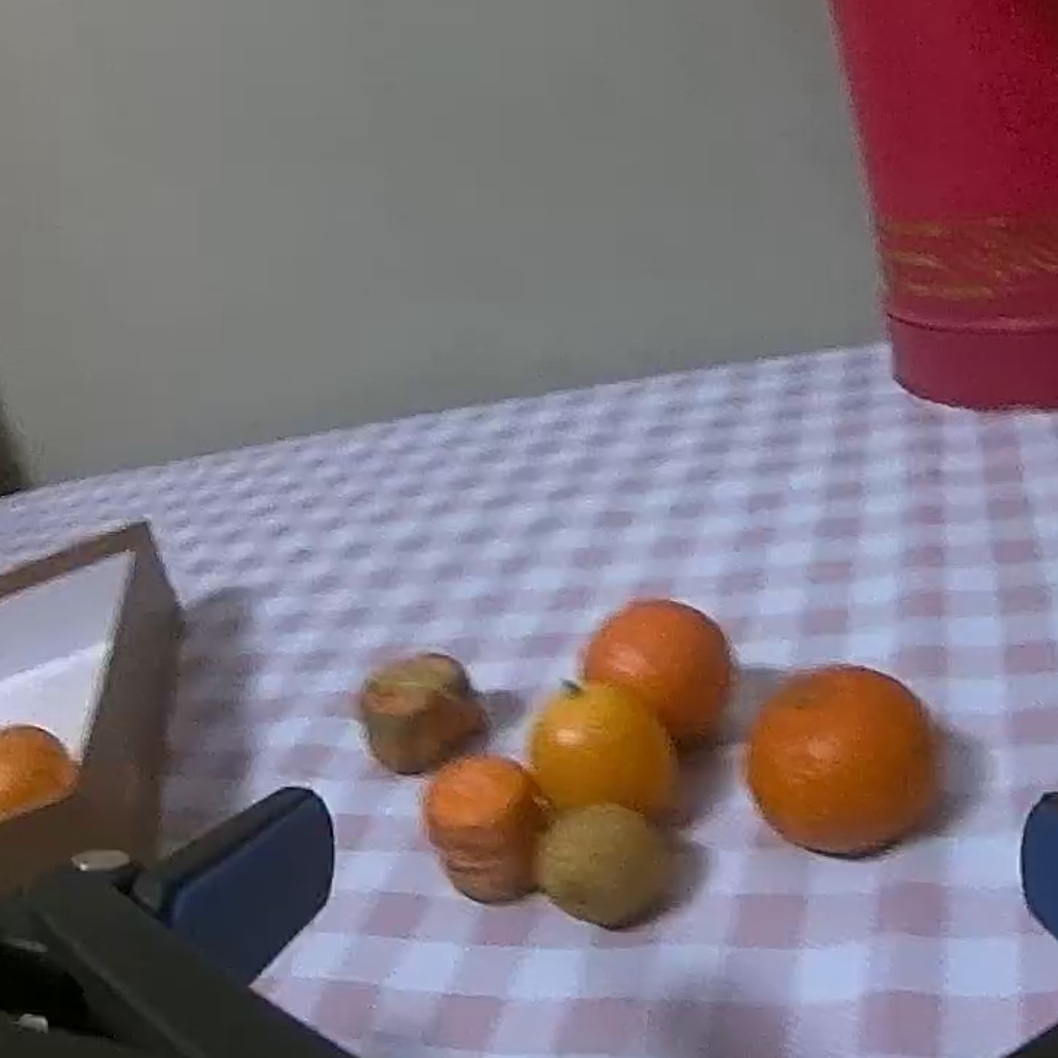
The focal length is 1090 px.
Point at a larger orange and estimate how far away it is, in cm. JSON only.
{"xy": [841, 758], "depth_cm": 21.2}
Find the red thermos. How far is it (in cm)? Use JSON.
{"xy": [1015, 41], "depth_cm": 35.5}
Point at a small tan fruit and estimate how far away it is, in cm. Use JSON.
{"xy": [605, 863], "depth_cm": 21.0}
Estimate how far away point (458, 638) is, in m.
0.354
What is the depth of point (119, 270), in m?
0.653
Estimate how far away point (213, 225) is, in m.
0.622
